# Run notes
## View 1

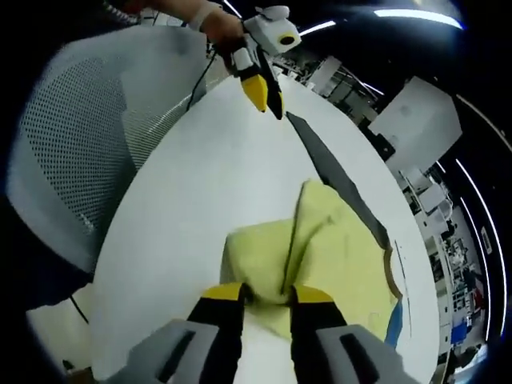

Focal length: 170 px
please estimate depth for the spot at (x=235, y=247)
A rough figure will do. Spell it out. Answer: Fifteen centimetres.
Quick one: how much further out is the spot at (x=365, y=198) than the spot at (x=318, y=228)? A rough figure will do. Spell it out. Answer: Eighteen centimetres.
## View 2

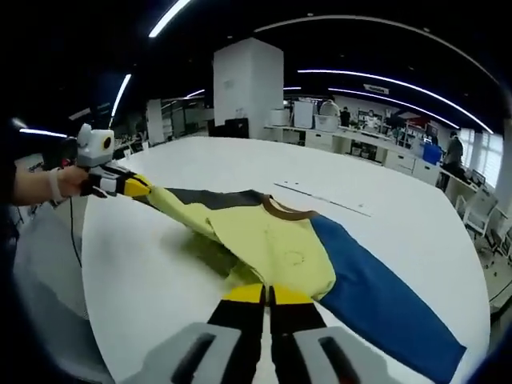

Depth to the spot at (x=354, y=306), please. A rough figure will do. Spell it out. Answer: Seventeen centimetres.
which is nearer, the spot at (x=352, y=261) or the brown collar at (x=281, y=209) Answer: The spot at (x=352, y=261).
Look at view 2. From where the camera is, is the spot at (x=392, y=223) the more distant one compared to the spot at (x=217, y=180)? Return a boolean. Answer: False
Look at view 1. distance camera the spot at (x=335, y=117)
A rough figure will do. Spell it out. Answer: Ninety centimetres.
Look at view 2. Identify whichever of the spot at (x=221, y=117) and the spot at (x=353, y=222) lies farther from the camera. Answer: The spot at (x=221, y=117).
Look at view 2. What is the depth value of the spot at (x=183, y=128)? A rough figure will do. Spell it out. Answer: Five hundred eighteen centimetres.
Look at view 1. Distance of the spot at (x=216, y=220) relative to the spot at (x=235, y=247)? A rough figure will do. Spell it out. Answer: Three centimetres.
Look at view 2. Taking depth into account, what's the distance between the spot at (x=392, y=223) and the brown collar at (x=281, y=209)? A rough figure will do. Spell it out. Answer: Twenty-eight centimetres.
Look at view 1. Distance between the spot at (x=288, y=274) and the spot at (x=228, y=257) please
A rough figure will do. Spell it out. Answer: Six centimetres.
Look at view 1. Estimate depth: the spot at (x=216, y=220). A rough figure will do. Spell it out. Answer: Sixteen centimetres.
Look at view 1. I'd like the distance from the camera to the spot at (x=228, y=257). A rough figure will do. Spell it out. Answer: Fourteen centimetres.
